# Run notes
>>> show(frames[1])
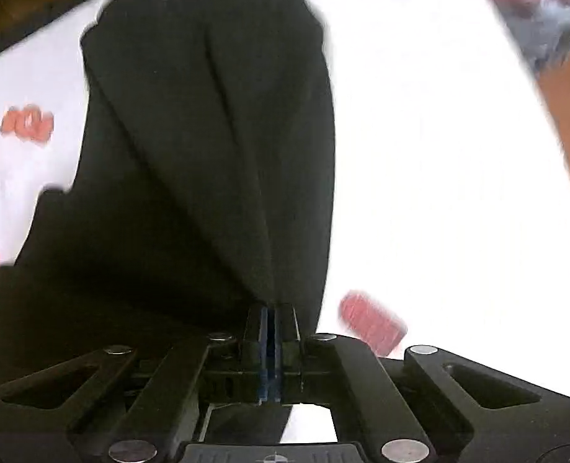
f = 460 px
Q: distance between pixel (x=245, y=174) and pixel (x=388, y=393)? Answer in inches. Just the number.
5.5

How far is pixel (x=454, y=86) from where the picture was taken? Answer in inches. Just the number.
7.8

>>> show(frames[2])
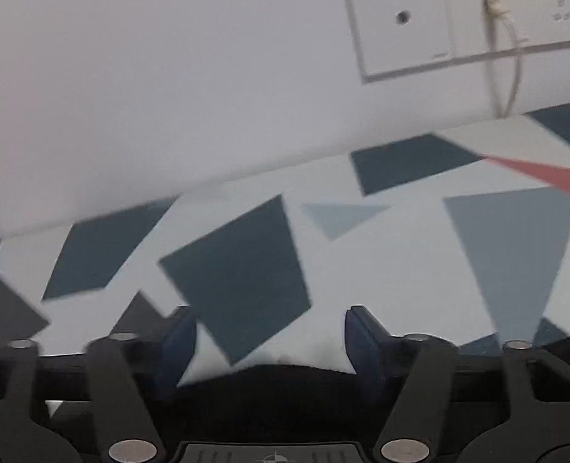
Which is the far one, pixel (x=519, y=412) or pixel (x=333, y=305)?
pixel (x=333, y=305)

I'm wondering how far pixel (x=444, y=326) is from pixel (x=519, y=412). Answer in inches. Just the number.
6.8

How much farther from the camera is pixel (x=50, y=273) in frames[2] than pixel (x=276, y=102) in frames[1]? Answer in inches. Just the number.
5.5

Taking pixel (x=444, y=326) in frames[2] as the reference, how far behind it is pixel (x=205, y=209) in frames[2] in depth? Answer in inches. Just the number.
5.9

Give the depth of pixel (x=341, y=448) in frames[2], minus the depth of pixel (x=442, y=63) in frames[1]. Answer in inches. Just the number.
-5.5

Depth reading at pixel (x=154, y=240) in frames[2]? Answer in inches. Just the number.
14.1

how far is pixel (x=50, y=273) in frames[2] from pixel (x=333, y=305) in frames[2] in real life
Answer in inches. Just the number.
9.4

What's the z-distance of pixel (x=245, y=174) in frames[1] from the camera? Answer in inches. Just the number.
7.8

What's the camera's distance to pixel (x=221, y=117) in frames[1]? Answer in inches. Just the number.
8.3

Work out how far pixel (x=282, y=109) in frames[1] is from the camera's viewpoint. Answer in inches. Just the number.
8.3

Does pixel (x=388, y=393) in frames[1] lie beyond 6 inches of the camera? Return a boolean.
false

